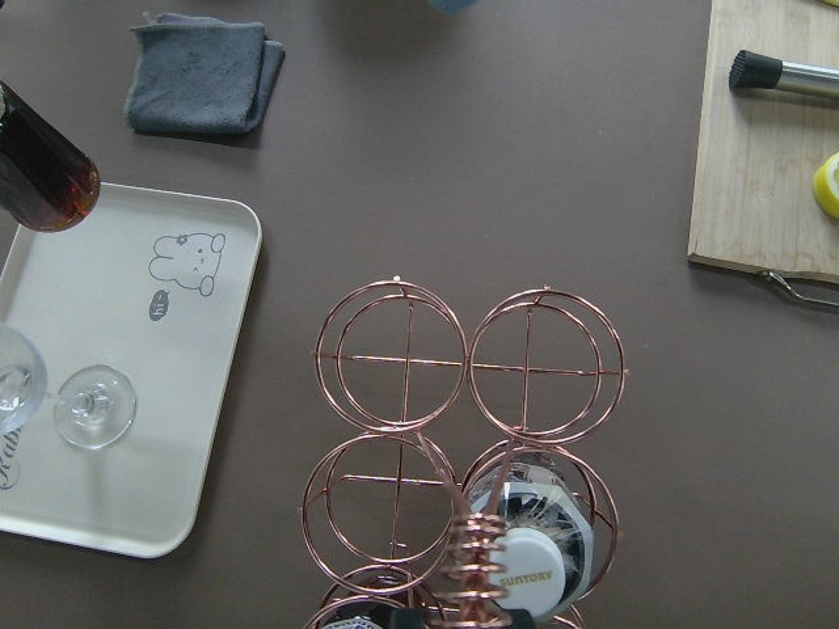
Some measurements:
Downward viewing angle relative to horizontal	75 degrees
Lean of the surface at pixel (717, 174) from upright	88 degrees
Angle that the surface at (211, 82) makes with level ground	1 degree
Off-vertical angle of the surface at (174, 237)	90 degrees
